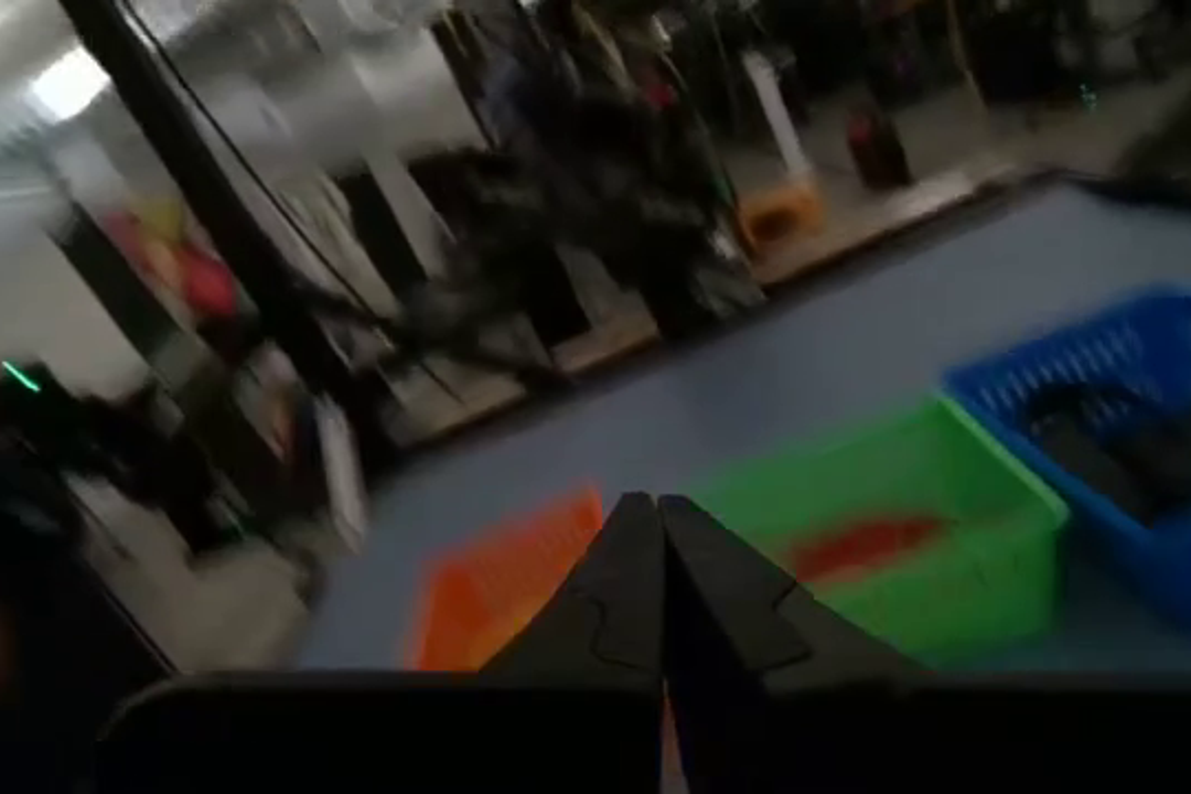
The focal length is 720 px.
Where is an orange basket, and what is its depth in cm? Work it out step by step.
Location: (492, 583)
Endpoints: (415, 654), (594, 489)
Span in pixels = √((594 − 415)² + (654 − 489)²) = 243 px
True span ≈ 13.0 cm
Depth = focal length × true span ÷ span in pixels = 720 × 13.0 ÷ 243 = 38.5 cm
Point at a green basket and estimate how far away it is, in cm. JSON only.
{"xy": [960, 596], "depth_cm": 26.1}
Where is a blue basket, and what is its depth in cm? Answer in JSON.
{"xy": [1181, 345], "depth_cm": 32.7}
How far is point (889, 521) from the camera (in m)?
0.357
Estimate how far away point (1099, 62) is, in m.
4.051
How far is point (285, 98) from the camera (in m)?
5.201
